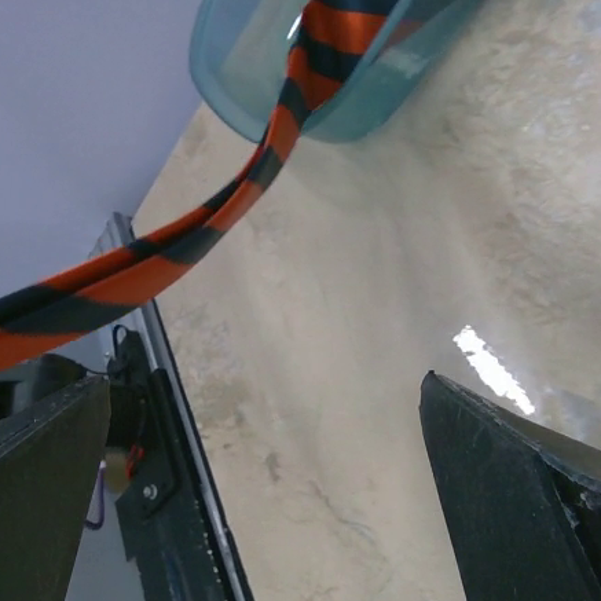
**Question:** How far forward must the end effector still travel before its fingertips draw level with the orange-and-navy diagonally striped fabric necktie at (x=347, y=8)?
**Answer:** 0.234 metres forward.

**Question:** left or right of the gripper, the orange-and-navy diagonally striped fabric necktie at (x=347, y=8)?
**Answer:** Right, that's it.

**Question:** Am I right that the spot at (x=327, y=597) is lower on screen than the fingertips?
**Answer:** Yes.

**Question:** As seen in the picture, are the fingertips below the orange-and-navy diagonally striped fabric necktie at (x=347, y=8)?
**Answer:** Yes.

